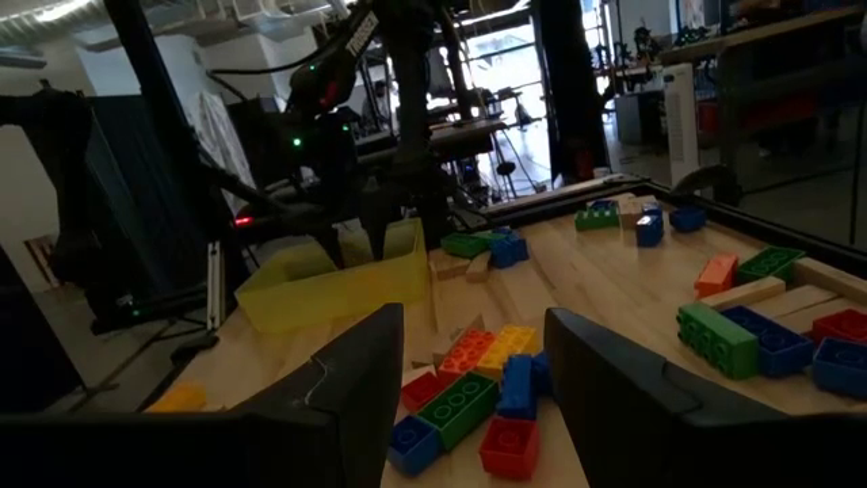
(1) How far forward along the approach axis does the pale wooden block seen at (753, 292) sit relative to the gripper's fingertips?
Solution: 24.3 cm
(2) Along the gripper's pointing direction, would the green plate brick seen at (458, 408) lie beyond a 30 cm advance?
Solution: no
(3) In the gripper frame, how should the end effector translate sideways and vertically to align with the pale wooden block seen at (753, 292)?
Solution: right: 26.0 cm, then down: 11.3 cm
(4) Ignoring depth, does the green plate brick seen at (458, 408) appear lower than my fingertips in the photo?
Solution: yes
